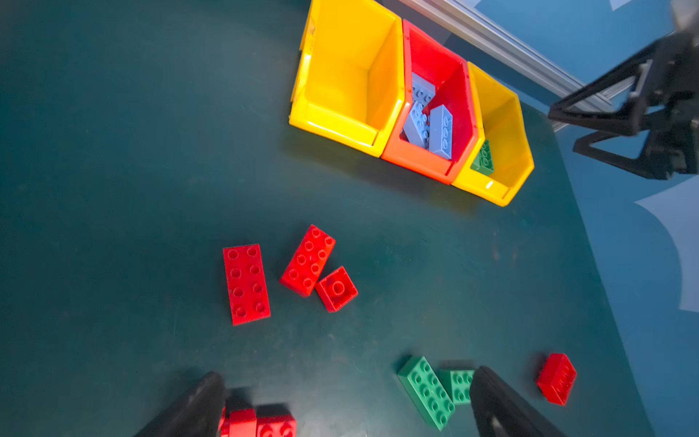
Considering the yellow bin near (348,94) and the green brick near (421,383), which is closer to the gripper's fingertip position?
the green brick
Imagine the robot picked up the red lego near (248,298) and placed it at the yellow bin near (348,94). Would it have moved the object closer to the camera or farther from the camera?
farther
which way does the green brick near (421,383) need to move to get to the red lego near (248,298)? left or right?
left
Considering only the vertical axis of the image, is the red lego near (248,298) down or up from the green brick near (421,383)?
up
